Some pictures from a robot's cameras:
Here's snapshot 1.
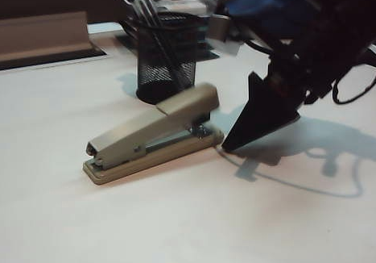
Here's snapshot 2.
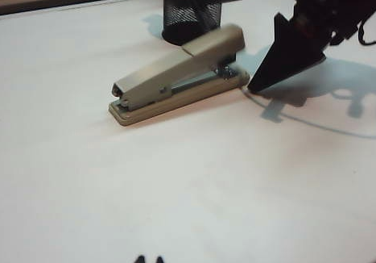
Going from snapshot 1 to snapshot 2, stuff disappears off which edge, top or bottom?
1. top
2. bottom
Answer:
1
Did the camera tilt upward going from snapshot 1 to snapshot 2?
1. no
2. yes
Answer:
1
